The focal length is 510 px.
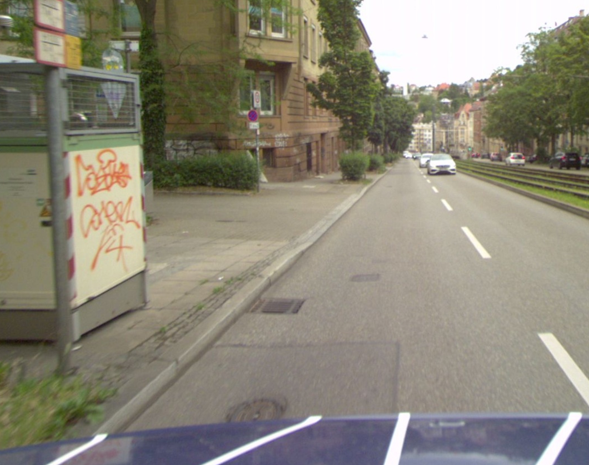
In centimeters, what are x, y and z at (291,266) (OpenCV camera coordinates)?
(2, 46, 742)

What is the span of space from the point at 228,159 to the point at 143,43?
4.75m

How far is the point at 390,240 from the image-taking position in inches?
375

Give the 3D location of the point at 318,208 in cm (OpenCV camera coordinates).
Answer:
(77, -73, 1505)

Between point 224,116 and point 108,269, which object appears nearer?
point 108,269

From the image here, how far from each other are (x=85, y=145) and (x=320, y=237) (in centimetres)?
621

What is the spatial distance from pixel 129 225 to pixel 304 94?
2261cm

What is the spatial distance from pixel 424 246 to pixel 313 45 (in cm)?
2194

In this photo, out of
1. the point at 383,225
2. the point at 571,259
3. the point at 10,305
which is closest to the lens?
the point at 10,305

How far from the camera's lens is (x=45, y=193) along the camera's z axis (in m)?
3.76

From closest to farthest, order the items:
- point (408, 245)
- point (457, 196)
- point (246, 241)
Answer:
point (408, 245), point (246, 241), point (457, 196)

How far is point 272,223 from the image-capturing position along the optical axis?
39.8ft

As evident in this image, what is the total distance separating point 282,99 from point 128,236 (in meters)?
18.9

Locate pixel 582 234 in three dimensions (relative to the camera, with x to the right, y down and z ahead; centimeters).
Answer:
(575, 10, 931)

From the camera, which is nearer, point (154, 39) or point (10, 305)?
point (10, 305)

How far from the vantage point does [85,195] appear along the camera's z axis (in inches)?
164

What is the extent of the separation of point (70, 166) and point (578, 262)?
22.1 ft

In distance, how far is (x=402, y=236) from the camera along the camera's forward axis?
985 centimetres

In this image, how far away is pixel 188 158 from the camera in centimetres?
2222

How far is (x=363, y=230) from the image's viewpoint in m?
10.9

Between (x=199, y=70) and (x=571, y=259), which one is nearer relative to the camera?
(x=571, y=259)

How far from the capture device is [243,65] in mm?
20458

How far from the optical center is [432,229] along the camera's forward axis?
37.2 feet
